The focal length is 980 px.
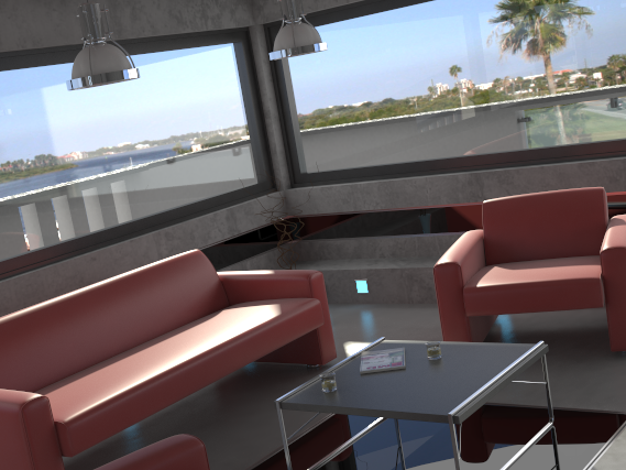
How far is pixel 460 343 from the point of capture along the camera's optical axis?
5189 millimetres

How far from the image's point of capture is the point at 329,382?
15.5 ft

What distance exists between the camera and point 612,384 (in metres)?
5.45

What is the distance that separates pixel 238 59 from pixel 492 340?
142 inches

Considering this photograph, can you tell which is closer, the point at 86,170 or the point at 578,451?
the point at 578,451

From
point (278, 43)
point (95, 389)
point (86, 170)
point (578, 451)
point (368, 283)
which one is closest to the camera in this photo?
point (578, 451)

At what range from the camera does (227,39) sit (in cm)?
853

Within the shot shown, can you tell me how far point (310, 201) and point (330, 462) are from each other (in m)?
4.10

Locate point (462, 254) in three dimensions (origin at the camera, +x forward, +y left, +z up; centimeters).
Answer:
(626, -94, -13)

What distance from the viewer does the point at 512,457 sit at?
4.70 meters

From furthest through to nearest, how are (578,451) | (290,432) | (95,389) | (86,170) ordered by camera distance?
(86,170) → (290,432) → (95,389) → (578,451)

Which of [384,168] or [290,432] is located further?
[384,168]

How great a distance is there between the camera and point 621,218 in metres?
6.51

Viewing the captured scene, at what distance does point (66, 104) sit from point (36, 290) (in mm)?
1431

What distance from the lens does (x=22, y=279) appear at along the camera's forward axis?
6502 millimetres

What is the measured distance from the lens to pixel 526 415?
520 centimetres

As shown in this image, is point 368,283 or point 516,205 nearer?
point 516,205

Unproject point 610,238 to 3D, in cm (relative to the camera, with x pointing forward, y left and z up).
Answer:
(597, -177, -2)

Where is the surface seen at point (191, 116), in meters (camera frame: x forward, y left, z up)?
(8.19, 1.02, 1.00)

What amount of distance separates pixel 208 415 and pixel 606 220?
288 centimetres

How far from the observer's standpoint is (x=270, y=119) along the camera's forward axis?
884 cm

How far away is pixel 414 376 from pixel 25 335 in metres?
2.27

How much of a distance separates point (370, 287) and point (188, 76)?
7.65 feet
